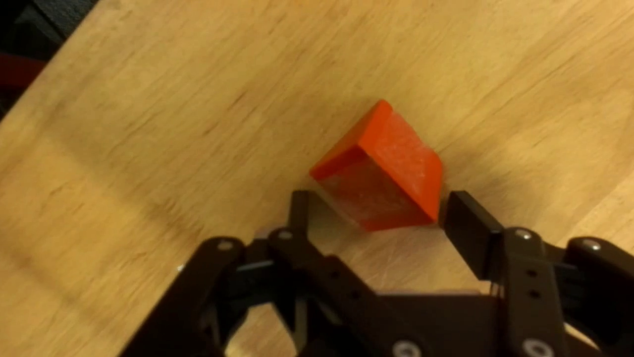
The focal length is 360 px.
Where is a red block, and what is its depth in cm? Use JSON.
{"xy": [377, 172], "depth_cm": 11.8}
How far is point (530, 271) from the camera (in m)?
0.095
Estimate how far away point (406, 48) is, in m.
0.155
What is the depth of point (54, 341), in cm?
17.1
